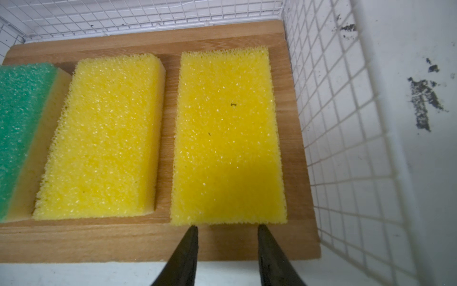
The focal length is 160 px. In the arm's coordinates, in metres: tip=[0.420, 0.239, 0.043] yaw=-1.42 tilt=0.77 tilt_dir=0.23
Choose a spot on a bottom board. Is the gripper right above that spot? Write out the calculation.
Bottom board: pixel (140, 238)
Spot straight below the gripper: (227, 227)
Offset right in the image ≈ -0.061 m
Offset up in the image ≈ -0.008 m
Image right, in the arm's axes = (cos(yaw), sin(yaw)) = (cos(-1.42), sin(-1.42)) = (0.150, -0.989)
Image up, in the arm's axes = (-sin(yaw), cos(yaw)) = (0.989, 0.150)
Move = offset right * image right + offset up * image up = -0.061 * (0.150, -0.989) + (-0.008) * (0.989, 0.150) = (-0.017, 0.059) m
Target = tip + move = (0.420, 0.239) + (-0.017, 0.059) = (0.403, 0.298) m
Length of the move = sqrt((-0.017)^2 + 0.059^2) = 0.061 m
Lined up (within 0.02 m)? 0.061 >= 0.02, so no
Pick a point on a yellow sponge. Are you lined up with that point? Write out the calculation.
Yellow sponge: pixel (227, 172)
Spot straight below the gripper: (227, 227)
Offset right in the image ≈ 0.002 m
Offset up in the image ≈ 0.032 m
Image right, in the arm's axes = (cos(yaw), sin(yaw)) = (cos(-1.42), sin(-1.42)) = (0.150, -0.989)
Image up, in the arm's axes = (-sin(yaw), cos(yaw)) = (0.989, 0.150)
Move = offset right * image right + offset up * image up = 0.002 * (0.150, -0.989) + 0.032 * (0.989, 0.150) = (0.032, 0.003) m
Target = tip + move = (0.420, 0.239) + (0.032, 0.003) = (0.452, 0.242) m
Length of the move = sqrt(0.032^2 + 0.003^2) = 0.032 m
Lined up (within 0.02 m)? 0.032 >= 0.02, so no
